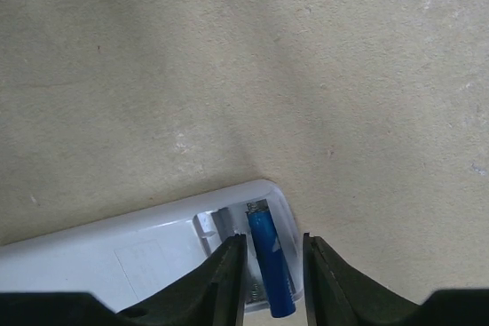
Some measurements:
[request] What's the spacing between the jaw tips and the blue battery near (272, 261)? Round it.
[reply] 0.01 m
